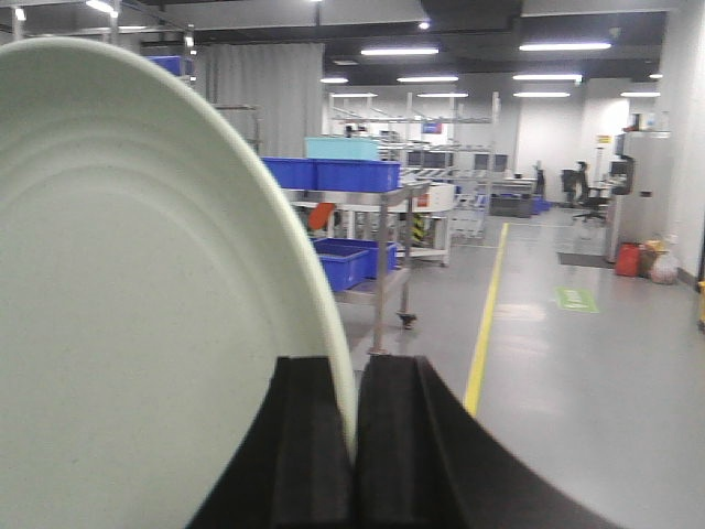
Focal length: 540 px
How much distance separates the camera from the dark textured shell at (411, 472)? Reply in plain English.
I don't see the dark textured shell anywhere in the frame.
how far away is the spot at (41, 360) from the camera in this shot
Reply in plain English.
Judging by eye, the spot at (41, 360) is 17.3 centimetres from the camera.
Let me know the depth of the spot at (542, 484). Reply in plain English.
The z-distance from the camera to the spot at (542, 484) is 7.5 centimetres.
